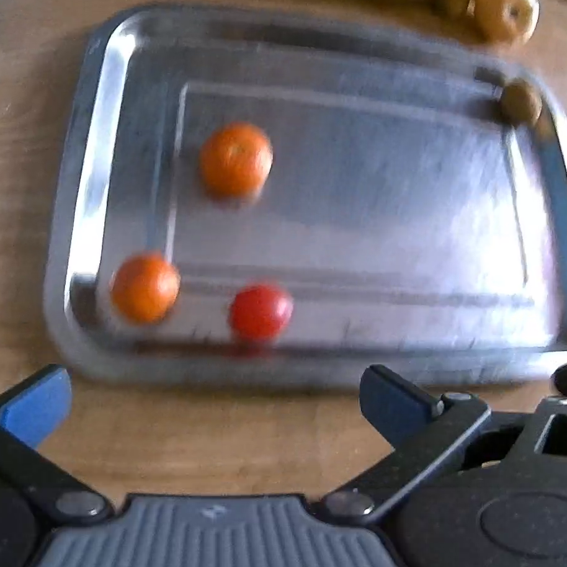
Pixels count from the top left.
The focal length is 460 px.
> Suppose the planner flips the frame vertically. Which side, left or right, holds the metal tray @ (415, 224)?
Right
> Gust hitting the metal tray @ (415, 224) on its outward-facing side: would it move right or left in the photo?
Left
